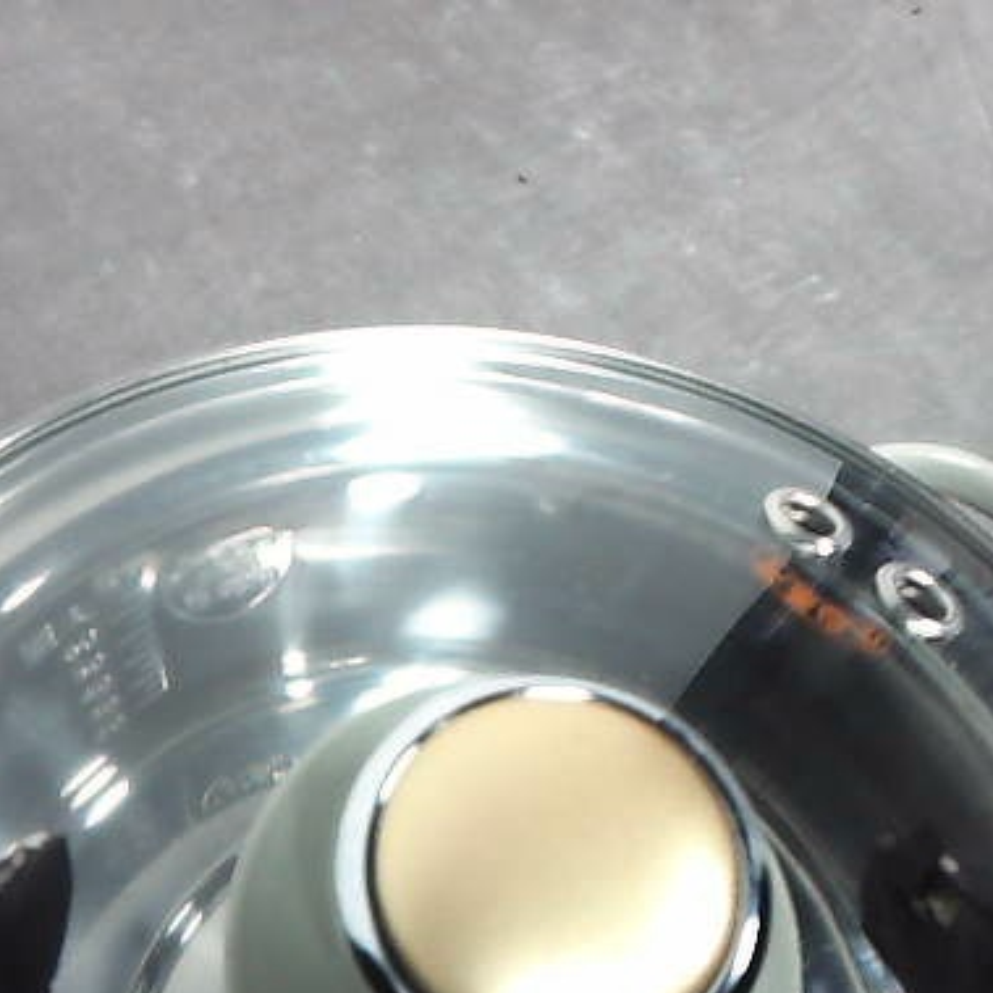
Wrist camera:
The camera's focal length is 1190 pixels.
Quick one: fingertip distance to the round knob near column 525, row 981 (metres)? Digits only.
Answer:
0.015
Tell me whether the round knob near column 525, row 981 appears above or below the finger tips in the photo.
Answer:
below
